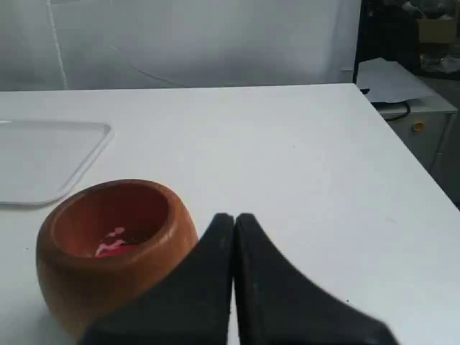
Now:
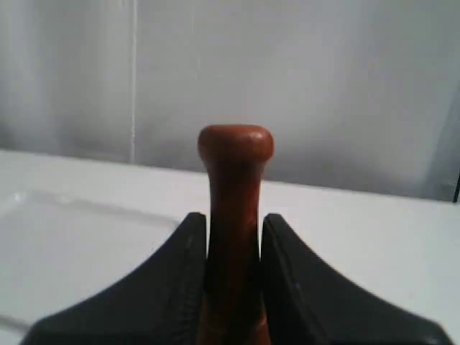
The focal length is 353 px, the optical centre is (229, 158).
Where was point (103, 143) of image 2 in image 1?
[34, 73]
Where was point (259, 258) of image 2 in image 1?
on the gripper
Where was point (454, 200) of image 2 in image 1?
[354, 81]
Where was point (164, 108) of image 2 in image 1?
[85, 31]
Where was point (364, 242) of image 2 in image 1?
[266, 122]
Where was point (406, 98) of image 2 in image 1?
out of view
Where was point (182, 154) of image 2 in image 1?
[112, 75]
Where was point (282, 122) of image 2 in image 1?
[197, 31]
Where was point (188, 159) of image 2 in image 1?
[119, 78]
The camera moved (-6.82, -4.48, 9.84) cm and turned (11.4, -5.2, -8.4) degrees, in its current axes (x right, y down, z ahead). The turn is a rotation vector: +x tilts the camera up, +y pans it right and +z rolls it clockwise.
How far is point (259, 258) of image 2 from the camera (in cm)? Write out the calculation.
Match in image 1: it moves with the camera, so can't triangulate
Estimated depth ~ 8.6 cm
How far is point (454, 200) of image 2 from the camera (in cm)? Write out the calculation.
Match in image 1: (354, 81)
Lens distortion: small
With the camera's turn undone = (354, 81) rotated by (-11.4, 5.2, 8.4) degrees = (394, 172)
Shift in x = 394 - 454 = -60 px
Pixels from centre = 394 - 229 = 165 px
Depth = (focal length * move right - pixels from centre * move ahead) / shift = (353 * (-6.82) - 165 * 9.84) / (-60) = (-2407.46 - 1623.6) / (-60) = -4031.06 / (-60) = 67.2 cm
